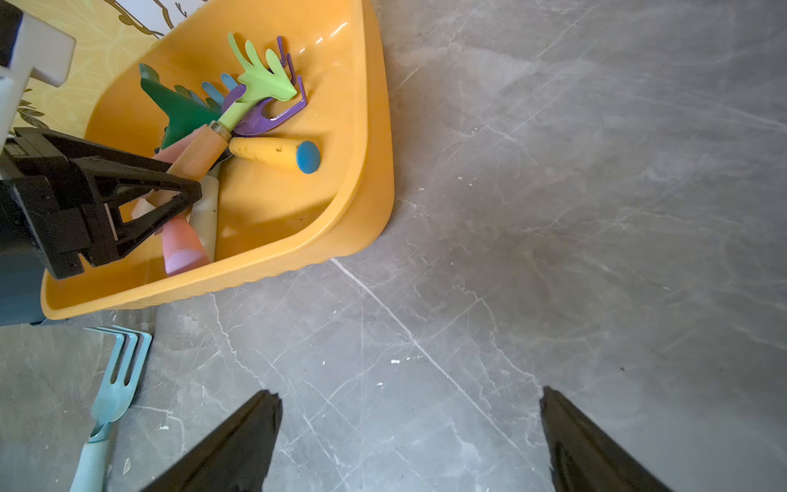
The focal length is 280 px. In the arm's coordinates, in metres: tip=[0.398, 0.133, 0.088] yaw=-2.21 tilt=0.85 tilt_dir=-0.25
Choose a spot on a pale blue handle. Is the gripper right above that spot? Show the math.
Pale blue handle: at (91, 468)
Where the gripper would land: (454, 378)
Error right in the image ≈ -0.351 m
Error up in the image ≈ -0.089 m
Image right, in the arm's axes = (cos(yaw), sin(yaw)) = (cos(-2.21), sin(-2.21)) = (-0.597, -0.803)
Image up, in the arm's axes = (-sin(yaw), cos(yaw)) = (0.803, -0.597)
Move = error right × image right + error up × image up = -0.351 × (-0.597, -0.803) + (-0.089) × (0.803, -0.597) = (0.138, 0.335) m
Goal = tip + move = (0.398, 0.133) + (0.138, 0.335) = (0.536, 0.468) m
Distance to move = √(0.138² + 0.335²) = 0.362 m
Lined up (within 0.02 m)? 0.362 ≥ 0.02, so no
